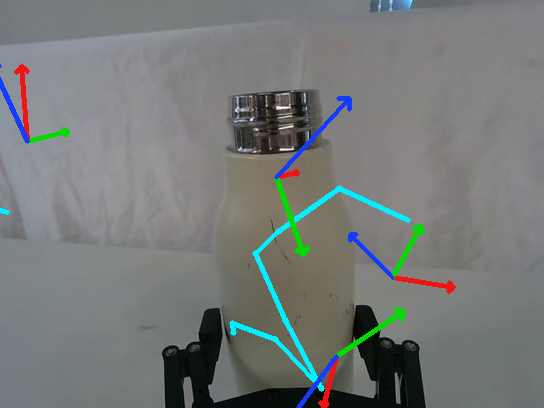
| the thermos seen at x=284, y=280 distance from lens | 13cm |
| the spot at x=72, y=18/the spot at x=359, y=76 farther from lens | The spot at x=72, y=18 |
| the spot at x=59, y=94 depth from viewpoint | 52cm |
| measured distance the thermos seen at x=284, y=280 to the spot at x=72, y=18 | 87cm |
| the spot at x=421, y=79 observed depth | 41cm |
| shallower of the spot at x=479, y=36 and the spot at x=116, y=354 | The spot at x=116, y=354 |
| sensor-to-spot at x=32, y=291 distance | 42cm |
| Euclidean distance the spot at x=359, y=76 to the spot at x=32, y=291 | 50cm |
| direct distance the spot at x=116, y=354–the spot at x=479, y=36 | 52cm |
